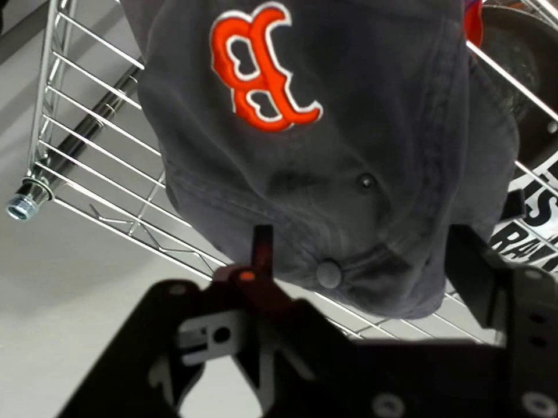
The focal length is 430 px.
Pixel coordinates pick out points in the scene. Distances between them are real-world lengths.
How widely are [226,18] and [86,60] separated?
0.828 m

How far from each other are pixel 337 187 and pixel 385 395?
12.3cm

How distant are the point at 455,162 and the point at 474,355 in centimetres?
9.0

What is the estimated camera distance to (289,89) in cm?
16.9

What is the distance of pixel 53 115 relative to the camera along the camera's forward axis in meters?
0.311

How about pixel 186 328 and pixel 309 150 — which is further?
pixel 309 150

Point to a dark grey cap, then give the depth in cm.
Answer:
(306, 174), 19.1 cm

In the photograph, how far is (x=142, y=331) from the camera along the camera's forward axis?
0.098 m

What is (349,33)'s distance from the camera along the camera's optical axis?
150mm

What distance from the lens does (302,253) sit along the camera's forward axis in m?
0.221

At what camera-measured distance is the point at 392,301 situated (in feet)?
0.656

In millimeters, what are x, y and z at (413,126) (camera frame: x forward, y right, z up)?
(162, 51, 31)

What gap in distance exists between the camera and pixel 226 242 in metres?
0.229

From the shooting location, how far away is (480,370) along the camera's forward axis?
0.087m

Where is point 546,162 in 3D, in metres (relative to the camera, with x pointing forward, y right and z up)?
(0.527, 0.334, 0.058)

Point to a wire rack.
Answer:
(108, 130)

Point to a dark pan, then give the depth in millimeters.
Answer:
(551, 71), 476 millimeters

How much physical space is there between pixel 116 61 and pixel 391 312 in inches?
34.00

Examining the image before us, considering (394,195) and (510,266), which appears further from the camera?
(394,195)

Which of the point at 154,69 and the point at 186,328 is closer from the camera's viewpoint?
the point at 186,328
